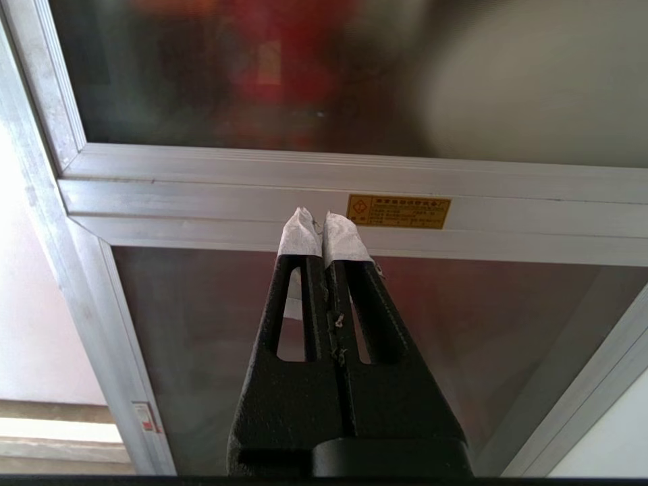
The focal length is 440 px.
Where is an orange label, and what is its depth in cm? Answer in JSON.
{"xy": [398, 211], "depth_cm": 39.6}
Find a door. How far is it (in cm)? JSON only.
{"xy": [321, 74], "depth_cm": 33.1}
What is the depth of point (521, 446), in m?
0.683
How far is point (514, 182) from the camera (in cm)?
38.0
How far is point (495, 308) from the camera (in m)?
0.478
